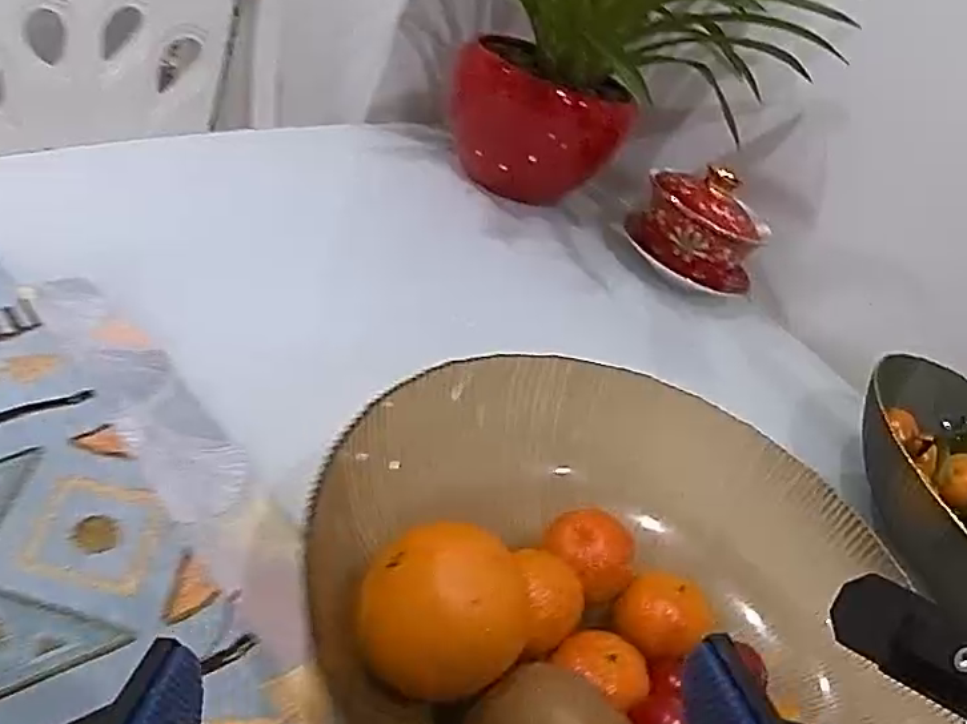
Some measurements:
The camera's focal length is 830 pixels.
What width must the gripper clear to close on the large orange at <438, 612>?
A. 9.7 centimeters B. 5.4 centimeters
B
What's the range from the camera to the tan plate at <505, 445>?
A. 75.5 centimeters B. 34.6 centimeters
B
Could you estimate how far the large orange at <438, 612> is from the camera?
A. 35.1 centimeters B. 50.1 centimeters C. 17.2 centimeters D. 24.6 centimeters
D
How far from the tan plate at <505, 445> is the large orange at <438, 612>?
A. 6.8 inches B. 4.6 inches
B
